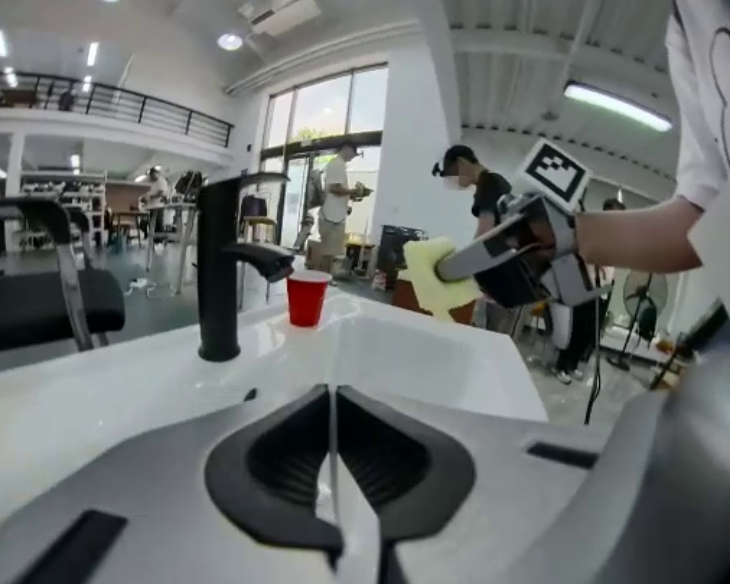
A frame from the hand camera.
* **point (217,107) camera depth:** 157.4 inches
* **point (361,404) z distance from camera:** 3.5 inches
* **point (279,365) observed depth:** 9.1 inches
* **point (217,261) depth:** 6.8 inches
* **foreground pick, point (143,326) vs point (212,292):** point (212,292)
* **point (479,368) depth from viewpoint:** 12.4 inches
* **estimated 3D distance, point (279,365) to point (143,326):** 54.9 inches
